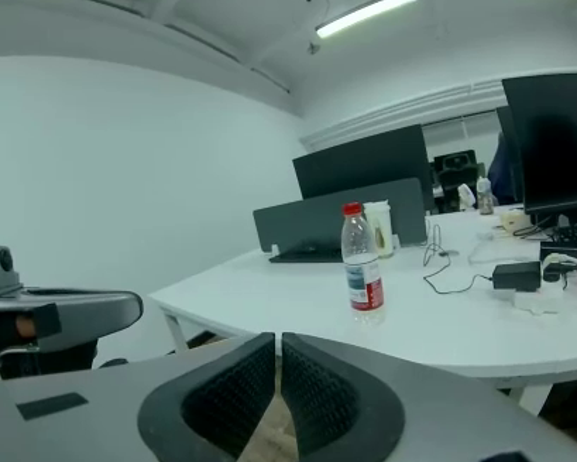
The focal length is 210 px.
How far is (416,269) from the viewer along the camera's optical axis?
56.5cm

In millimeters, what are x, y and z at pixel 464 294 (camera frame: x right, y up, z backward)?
(374, -136, -372)

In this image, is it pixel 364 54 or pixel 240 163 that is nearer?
pixel 240 163

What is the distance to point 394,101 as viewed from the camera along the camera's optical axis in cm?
275.9

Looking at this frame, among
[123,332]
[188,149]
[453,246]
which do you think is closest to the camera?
[453,246]

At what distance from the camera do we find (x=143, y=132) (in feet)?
4.674

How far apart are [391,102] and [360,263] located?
334.5 cm

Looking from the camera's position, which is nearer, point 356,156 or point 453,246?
point 453,246

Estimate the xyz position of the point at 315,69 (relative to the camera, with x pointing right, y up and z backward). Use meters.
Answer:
(0.495, 2.902, -3.297)

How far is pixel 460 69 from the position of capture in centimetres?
212.2

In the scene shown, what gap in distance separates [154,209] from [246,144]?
53.76 inches

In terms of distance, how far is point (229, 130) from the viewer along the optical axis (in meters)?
2.199

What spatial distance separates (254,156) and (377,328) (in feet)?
8.042

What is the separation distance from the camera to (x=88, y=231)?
1.077 m

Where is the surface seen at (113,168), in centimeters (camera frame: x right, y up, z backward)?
(-124.8, 44.0, -123.4)

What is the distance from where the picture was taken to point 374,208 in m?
0.698

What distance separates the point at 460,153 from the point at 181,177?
325.4cm

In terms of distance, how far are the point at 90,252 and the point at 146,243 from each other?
39.2cm

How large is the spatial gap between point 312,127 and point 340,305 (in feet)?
12.217

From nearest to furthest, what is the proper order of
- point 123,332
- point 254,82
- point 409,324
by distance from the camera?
point 409,324, point 123,332, point 254,82

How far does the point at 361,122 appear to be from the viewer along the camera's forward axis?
3.043m

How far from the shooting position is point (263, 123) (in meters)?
2.721

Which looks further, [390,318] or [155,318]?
[155,318]
